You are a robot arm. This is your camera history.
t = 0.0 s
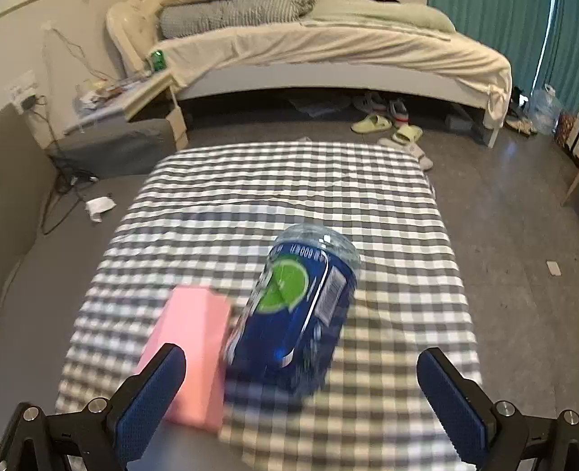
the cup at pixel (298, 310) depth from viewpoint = 15.5 cm
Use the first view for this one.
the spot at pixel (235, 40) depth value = 110.5 cm
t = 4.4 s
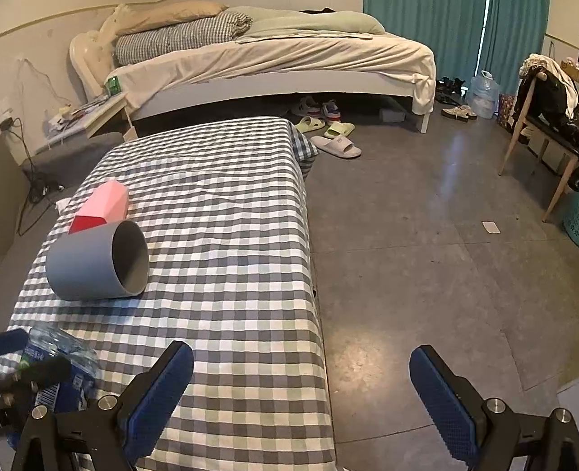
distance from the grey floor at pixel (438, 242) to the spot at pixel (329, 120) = 103.5 cm
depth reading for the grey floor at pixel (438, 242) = 91.4 cm
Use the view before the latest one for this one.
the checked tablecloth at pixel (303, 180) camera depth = 33.1 cm
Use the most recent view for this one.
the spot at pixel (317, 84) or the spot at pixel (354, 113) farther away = The spot at pixel (354, 113)
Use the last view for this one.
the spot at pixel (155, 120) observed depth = 159.3 cm
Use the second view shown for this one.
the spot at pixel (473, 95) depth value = 199.9 cm
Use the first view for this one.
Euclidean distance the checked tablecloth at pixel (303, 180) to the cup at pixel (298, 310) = 20.7 cm
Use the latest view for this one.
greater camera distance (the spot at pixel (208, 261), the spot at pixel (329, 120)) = The spot at pixel (329, 120)
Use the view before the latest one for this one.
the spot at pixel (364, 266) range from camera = 24.0 cm
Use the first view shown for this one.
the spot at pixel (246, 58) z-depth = 117.2 cm
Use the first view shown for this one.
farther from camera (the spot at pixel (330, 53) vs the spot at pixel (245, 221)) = The spot at pixel (330, 53)
